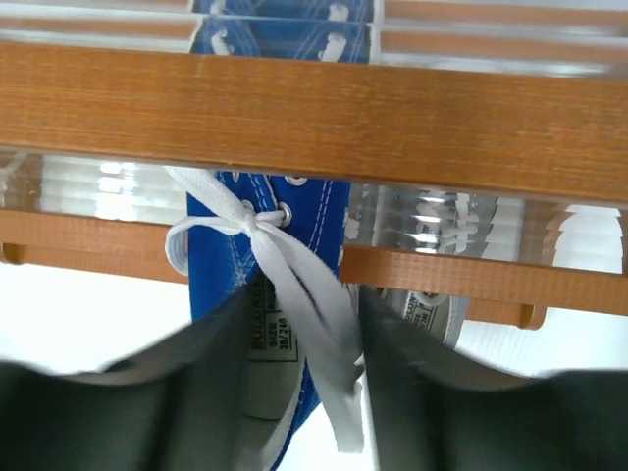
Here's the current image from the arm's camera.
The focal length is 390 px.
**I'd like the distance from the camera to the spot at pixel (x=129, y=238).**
Approximately 209 millimetres.

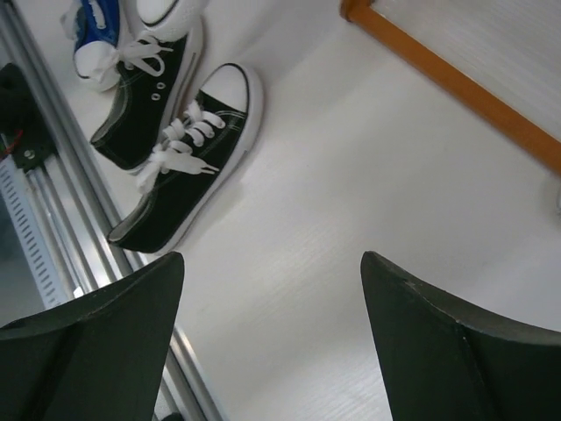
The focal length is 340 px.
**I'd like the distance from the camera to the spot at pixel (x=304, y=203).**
Approximately 386 millimetres.

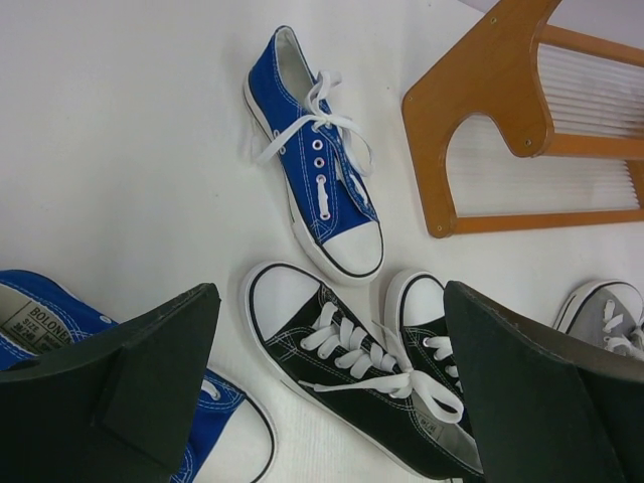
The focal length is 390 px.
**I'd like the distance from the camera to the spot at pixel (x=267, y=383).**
Approximately 354 millimetres.

